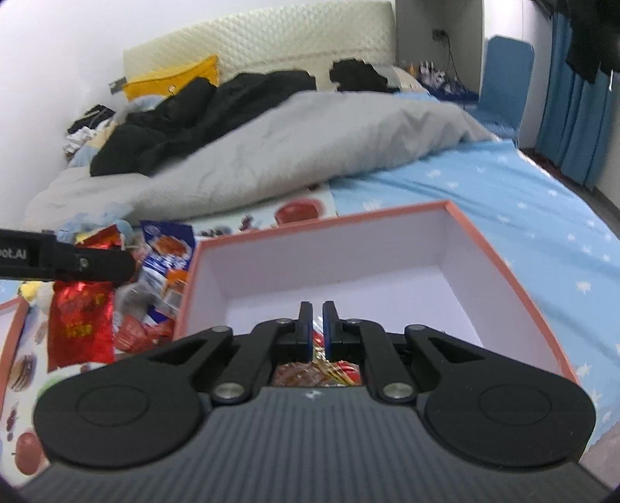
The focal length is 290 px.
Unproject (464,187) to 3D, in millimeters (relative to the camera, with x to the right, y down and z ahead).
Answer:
(333, -116, 569)

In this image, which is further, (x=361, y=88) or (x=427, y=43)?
(x=427, y=43)

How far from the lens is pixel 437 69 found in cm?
167.1

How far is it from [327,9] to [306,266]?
1.787 meters

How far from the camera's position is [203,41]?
1.387 m

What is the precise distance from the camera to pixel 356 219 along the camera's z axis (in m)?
0.359

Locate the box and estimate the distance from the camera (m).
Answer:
[322,226], 0.358 m

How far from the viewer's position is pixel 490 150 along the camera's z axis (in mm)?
696

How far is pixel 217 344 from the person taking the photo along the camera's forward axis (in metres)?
0.078

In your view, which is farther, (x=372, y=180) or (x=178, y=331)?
(x=372, y=180)

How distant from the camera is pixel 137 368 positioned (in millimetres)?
57

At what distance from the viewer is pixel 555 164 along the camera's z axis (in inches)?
63.98

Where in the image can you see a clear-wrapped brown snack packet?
(305, 373)

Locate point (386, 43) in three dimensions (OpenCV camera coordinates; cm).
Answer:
(48.4, -131.6, 155.4)

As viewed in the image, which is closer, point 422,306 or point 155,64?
point 422,306

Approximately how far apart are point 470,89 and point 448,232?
5.668 ft

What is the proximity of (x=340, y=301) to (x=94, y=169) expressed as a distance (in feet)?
2.845

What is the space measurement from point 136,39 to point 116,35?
17.9 centimetres

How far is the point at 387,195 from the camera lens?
57.3cm
